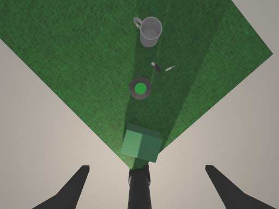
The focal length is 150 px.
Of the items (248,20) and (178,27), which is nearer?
(178,27)

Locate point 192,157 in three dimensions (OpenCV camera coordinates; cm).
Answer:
(51.6, 51.6, 142.2)

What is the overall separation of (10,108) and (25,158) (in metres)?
0.49

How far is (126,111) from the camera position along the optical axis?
56.4cm

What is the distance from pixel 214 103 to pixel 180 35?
0.29 m

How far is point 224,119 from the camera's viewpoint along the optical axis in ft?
4.52

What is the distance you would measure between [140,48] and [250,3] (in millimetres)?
1365

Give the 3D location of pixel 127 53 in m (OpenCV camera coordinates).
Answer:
(-0.045, -0.191, 0.537)

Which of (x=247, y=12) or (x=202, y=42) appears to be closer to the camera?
(x=202, y=42)

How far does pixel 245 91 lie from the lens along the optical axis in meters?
1.34

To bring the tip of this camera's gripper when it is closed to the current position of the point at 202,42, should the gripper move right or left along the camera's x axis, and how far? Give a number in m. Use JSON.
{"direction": "right", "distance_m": 0.225}

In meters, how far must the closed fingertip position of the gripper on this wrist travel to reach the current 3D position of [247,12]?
1.70

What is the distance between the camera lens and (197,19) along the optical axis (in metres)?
0.52

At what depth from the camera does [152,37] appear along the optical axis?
0.53 metres

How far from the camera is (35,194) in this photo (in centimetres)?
146.1

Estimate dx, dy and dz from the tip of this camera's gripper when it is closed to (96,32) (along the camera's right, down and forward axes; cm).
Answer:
(-16.5, -31.2, 41.0)

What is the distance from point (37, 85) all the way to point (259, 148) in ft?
7.18

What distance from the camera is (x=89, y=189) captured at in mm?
1457

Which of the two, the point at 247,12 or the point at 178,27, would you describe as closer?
the point at 178,27

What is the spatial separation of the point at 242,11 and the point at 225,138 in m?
1.15

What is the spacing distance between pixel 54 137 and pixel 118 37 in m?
1.26

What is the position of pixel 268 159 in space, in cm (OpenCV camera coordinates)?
(127.6, 54.0, 143.0)

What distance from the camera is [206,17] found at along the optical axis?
0.52m

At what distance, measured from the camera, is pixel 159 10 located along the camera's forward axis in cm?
52.0
